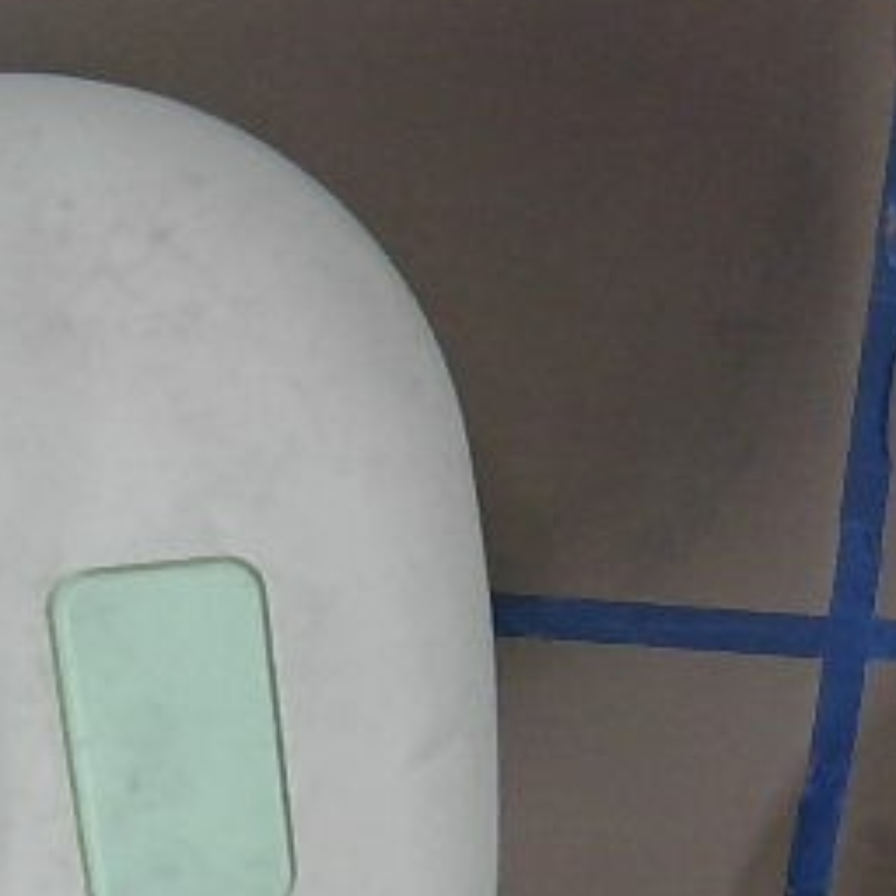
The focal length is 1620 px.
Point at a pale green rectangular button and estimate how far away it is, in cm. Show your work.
Position in the image: (162, 645)
Endpoints: (69, 754), (278, 730)
Size in pixels = √((278 - 69)² + (754 - 730)²) = 210 px
Real size ≈ 2.5 cm
Depth = focal length · real size / size in pixels = 1620 · 2.5 / 210 = 19.3 cm
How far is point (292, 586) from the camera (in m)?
0.19
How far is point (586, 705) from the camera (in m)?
0.38
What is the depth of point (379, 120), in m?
0.35
